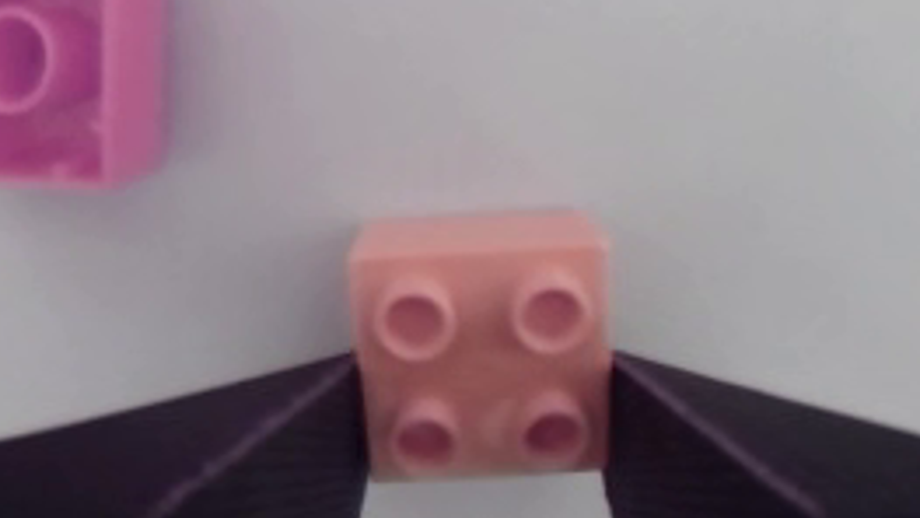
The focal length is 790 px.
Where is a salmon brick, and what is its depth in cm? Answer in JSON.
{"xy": [487, 302], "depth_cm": 8.9}
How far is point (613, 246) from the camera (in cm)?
11.4
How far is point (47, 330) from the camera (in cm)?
11.0
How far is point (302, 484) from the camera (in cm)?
7.1
